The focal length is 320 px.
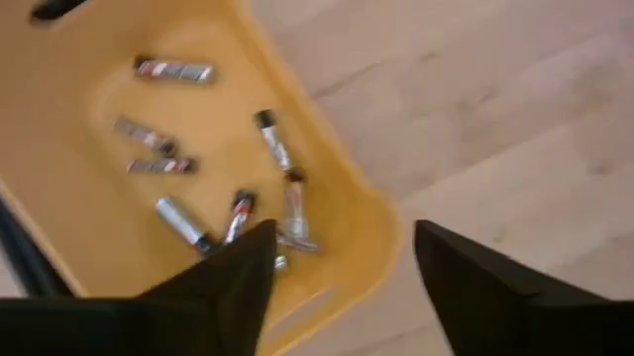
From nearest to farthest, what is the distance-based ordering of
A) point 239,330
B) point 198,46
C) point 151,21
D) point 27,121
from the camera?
1. point 239,330
2. point 27,121
3. point 151,21
4. point 198,46

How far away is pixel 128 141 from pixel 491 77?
25.1cm

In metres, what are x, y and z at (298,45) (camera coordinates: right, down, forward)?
(-0.014, -0.091, 0.216)

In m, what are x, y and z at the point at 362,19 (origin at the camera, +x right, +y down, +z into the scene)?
(0.029, -0.110, 0.216)

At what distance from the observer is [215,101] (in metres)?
0.21

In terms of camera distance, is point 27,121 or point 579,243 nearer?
point 27,121

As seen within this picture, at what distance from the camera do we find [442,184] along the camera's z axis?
22.2cm

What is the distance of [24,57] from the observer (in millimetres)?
157

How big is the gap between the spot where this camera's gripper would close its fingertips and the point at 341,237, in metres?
0.11

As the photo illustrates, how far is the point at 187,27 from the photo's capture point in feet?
0.68

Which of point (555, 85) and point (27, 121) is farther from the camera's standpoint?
point (555, 85)

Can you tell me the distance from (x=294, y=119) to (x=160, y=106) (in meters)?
0.09

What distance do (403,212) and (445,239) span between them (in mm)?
138

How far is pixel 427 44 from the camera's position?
0.22 meters

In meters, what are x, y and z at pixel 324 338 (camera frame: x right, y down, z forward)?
(0.003, 0.111, 0.226)

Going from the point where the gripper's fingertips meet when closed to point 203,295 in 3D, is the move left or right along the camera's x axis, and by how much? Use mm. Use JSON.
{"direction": "left", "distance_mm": 31}

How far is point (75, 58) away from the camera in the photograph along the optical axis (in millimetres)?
178

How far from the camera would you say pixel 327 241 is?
0.22 metres

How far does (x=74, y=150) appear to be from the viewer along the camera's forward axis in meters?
0.18

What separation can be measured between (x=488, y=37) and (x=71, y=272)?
278mm

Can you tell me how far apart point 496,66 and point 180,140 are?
0.728 feet

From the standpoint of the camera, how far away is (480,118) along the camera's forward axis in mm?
221

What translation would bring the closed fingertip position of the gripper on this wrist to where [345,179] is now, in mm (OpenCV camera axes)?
(7, -20, 103)

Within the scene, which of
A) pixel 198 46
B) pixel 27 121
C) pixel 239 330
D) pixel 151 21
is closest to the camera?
pixel 239 330

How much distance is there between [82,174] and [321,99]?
151 millimetres

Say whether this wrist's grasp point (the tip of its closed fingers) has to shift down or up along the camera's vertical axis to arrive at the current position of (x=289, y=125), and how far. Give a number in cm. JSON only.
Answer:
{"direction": "up", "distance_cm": 5.7}

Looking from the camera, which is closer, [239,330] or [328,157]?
[239,330]
